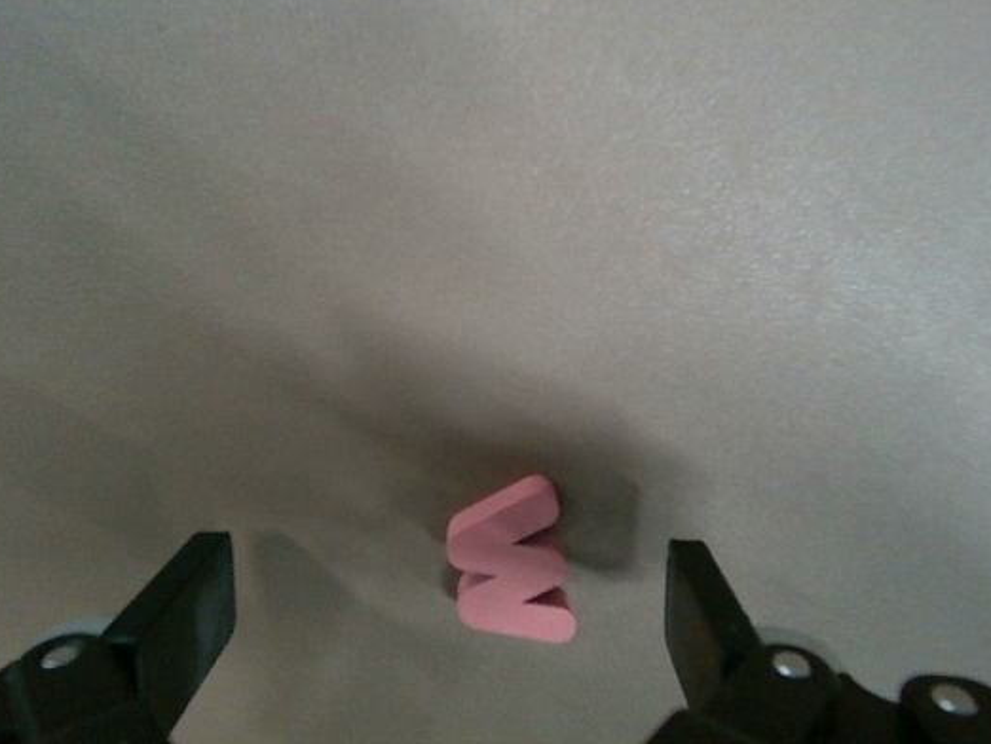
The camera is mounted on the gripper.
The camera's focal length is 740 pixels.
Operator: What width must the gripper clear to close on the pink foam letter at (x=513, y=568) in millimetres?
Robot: Approximately 21 mm
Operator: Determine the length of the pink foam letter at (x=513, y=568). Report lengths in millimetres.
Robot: Approximately 31 mm
